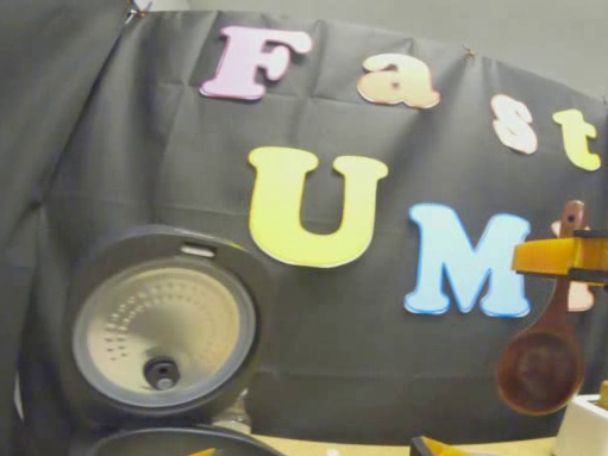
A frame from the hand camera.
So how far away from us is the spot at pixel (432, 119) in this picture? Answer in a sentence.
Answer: That's 106.8 cm.
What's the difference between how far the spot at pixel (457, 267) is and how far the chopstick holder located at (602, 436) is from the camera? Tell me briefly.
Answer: Approximately 47.0 cm.
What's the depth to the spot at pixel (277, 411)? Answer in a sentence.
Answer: The camera is 80.1 cm from the spot at pixel (277, 411).
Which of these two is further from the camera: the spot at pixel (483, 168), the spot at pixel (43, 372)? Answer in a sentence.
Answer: It would be the spot at pixel (483, 168).
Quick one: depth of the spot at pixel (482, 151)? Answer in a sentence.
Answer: It's roughly 104.8 cm from the lens.
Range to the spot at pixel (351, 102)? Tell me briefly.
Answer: Maybe 107.8 cm.
